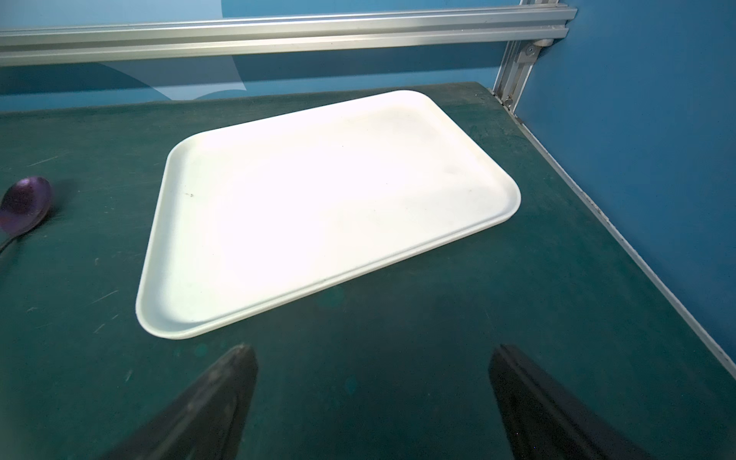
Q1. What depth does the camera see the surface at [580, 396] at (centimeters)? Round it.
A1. Looks like 16 cm.

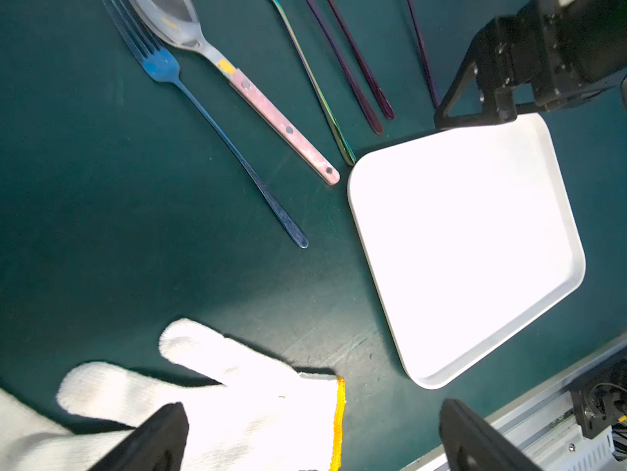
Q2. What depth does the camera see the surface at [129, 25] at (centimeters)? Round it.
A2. Looks like 20 cm.

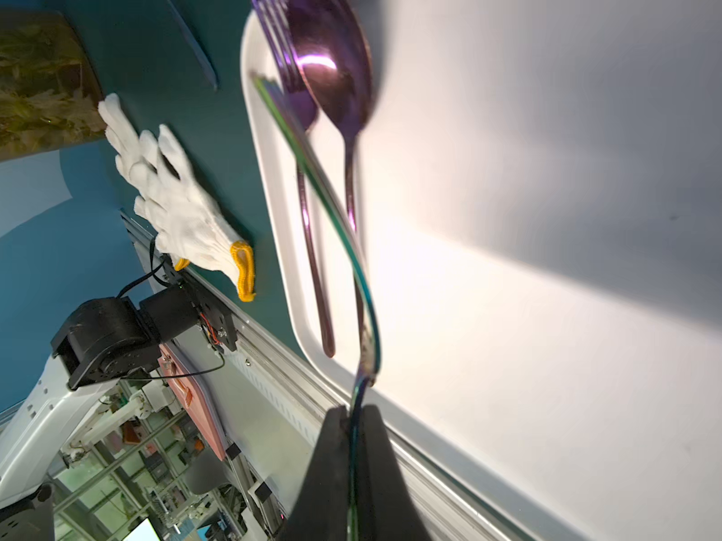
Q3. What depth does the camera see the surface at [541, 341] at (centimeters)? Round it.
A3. Looks like 13 cm.

